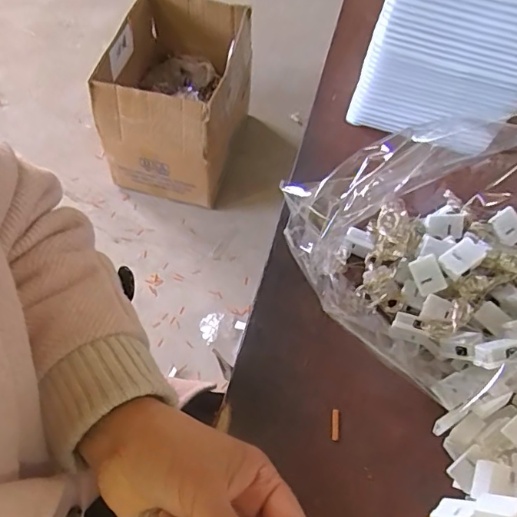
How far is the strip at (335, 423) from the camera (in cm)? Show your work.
Edge pixels: (335, 408), (335, 442)
Actual size ≈ 2.4 cm
Size in the image = 442 - 408 = 34 px
Focal length ≈ 500 px
Distance = focal length × actual size / size in the image = 500 × 2.4 / 34 = 35.3 cm
